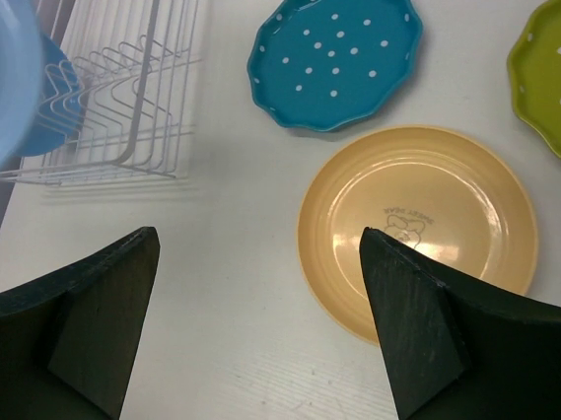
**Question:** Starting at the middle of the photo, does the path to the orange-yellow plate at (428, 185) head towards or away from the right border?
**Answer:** towards

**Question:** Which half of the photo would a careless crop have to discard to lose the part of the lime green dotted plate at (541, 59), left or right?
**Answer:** right

